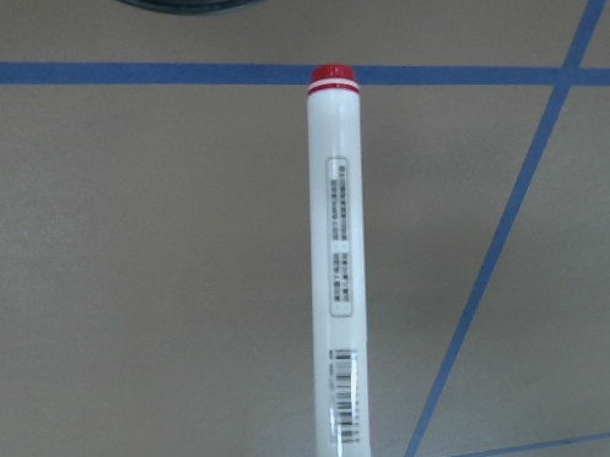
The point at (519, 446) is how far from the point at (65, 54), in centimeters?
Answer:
About 55.2 centimeters.
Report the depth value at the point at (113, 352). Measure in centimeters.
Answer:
The point at (113, 352) sits about 37.7 centimeters away.
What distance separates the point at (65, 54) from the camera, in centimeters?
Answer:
The camera is 25.1 centimeters from the point at (65, 54).
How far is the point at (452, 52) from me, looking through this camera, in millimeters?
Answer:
About 287 millimeters.
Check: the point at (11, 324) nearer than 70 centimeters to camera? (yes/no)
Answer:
yes
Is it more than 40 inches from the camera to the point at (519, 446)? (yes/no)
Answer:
no
